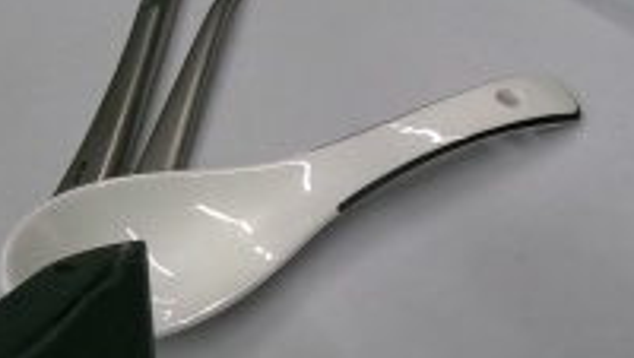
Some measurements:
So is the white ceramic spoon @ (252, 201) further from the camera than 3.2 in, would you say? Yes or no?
Yes.
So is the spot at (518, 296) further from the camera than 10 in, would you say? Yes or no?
No.
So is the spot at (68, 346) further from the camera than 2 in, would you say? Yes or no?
Yes.
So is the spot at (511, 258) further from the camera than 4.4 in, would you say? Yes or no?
Yes.
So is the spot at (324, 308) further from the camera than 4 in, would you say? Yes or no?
Yes.
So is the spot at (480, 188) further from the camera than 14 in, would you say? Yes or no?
No.
